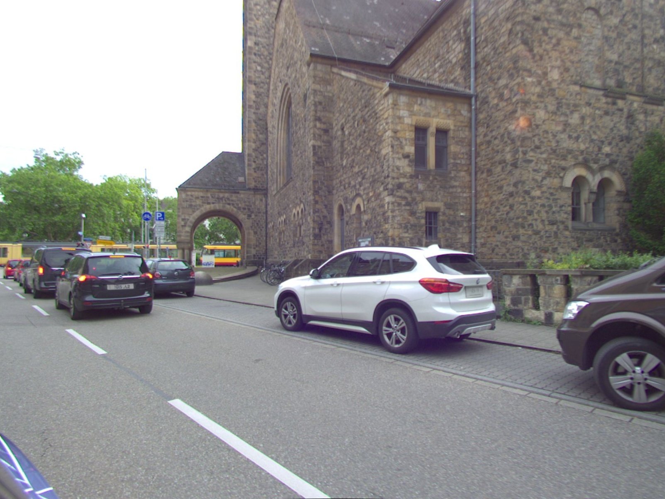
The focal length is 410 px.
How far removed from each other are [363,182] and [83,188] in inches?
3022

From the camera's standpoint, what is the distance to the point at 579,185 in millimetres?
13252

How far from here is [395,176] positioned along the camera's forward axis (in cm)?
1356

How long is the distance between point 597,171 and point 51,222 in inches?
3323

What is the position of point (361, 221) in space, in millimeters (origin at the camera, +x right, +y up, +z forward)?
(1134, 1058, 15951)

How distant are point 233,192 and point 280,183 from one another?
18.2ft

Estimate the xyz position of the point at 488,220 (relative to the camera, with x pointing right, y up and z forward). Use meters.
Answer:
(5.13, 0.92, 13.47)

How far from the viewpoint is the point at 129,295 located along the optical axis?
404 inches

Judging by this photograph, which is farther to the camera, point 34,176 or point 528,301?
point 34,176

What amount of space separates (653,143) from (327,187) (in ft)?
41.0

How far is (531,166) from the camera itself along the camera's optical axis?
12204 mm

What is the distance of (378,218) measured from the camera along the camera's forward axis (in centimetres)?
1442

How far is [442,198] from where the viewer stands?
1397 centimetres

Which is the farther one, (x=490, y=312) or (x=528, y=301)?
(x=528, y=301)

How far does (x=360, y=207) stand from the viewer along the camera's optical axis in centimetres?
1668

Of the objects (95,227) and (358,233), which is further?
(95,227)

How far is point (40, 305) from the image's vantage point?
1380cm

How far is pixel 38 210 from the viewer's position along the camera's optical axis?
80476 millimetres

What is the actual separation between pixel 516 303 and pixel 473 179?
6745 mm

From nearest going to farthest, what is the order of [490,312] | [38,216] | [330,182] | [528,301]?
[490,312]
[528,301]
[330,182]
[38,216]

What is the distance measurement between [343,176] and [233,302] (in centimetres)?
762

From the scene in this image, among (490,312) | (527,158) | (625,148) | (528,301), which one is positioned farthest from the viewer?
(625,148)

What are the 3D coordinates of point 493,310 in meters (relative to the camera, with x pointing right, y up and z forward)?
(2.49, -0.92, 6.36)
